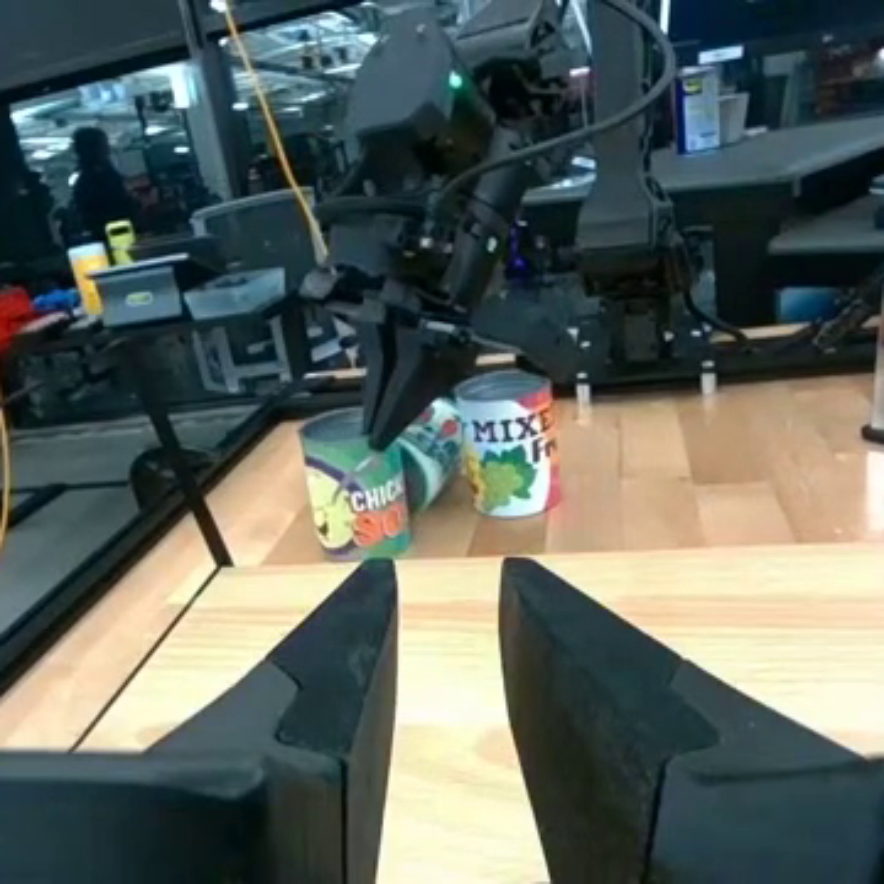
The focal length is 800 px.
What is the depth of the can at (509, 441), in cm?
53.3
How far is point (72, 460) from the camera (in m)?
3.58
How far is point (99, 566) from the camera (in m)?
0.55
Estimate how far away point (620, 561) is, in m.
0.38
